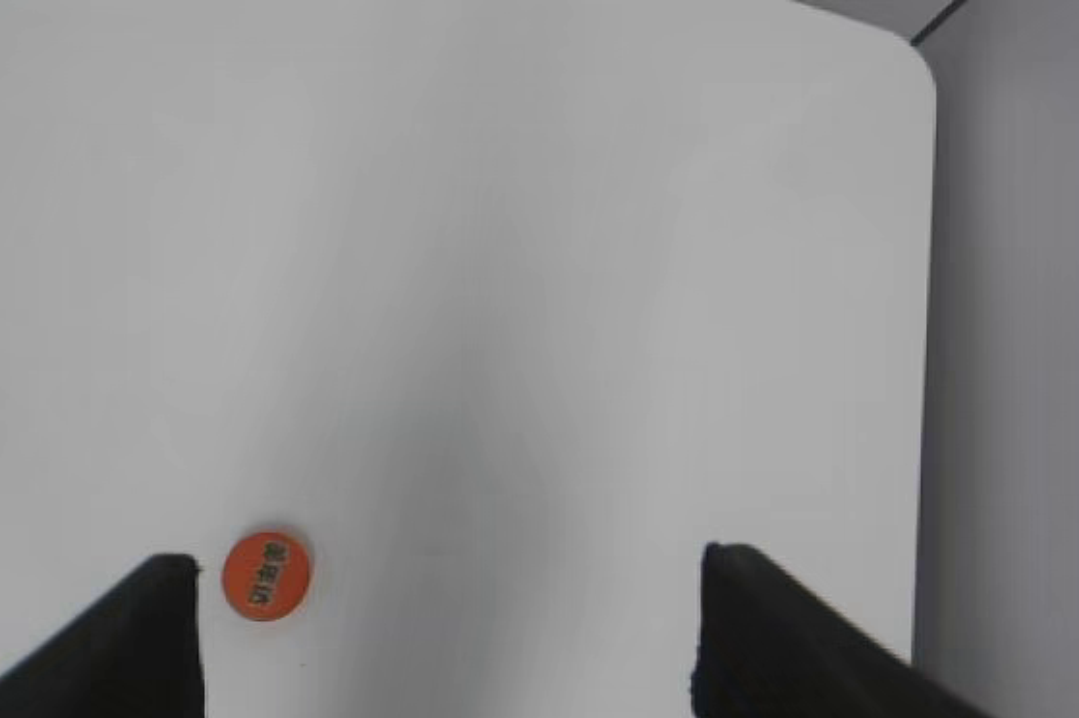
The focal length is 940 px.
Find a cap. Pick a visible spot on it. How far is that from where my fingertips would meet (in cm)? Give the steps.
Where the fingertips would meet: at (456, 626), depth ≈ 12.1 cm
Cap: at (267, 572), depth ≈ 29.7 cm
Forward = object depth − fingertip depth = 29.7 − 12.1 = 17.6 cm
Right of the fingertips ≈ -6.1 cm
Down from the fingertips ≈ 2.0 cm
Straight-line distance = √(forward² + right² + down²) = √(17.6² + (-6.1)² + 2.0²) = 18.7 cm
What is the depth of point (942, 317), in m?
0.40
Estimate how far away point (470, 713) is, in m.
0.31
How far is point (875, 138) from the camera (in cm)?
39.1
